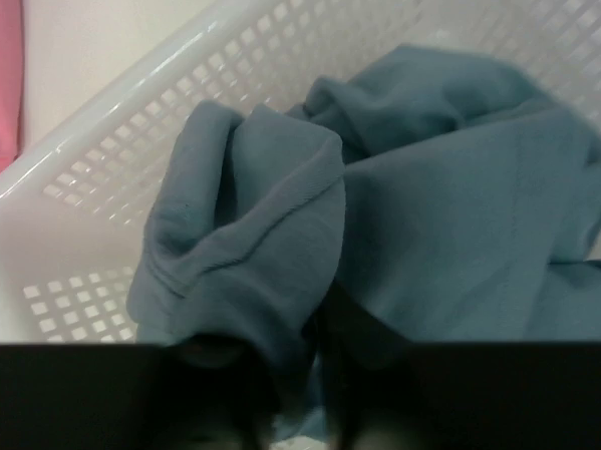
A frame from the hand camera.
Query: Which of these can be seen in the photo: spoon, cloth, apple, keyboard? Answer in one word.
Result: Cloth
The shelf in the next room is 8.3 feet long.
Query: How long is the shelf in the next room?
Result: 8.3 feet
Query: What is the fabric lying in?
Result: It is lying in a white plastic basket with small holes in it.
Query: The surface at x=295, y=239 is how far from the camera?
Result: About 10.3 cm.
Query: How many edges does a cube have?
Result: 12 edges
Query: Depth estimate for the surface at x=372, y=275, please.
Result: About 15.4 cm.
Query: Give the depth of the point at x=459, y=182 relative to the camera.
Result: About 15.0 cm.
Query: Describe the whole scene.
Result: A crumpled piece of blue-grey fabric sits in a white plastic basket with a grid of small holes, and part of it is bunched up near the gripper. Dark, blurry shapes of the gripper cover the bottom of the view. A bit of something pink shows at the upper left edge, outside the basket.
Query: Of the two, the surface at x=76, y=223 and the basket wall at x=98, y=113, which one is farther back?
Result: The surface at x=76, y=223.
